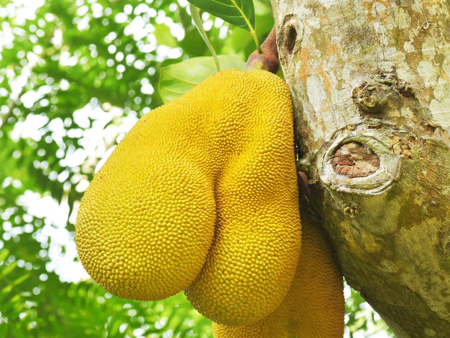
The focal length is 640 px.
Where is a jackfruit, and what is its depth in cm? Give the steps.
Pixel: (201, 202)
Edge pixels: (143, 299), (275, 76)
Size in pixels = sqrt((275 - 143)**2 + (299 - 76)**2) = 259 px
Actual size ~ 35.1 cm
Depth = focal length * actual size / size in pixels = 640 * 35.1 / 259 = 86.7 cm
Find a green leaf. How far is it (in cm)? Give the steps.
Pixel: (192, 74)
Edge pixels: (160, 87), (237, 57)
Size in pixels = sqrt((237 - 160)**2 + (87 - 57)**2) = 83 px
Actual size ~ 14.8 cm
Depth = focal length * actual size / size in pixels = 640 * 14.8 / 83 = 114.1 cm
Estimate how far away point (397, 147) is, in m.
0.783
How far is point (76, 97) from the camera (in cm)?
145.2
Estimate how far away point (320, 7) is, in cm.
86.4
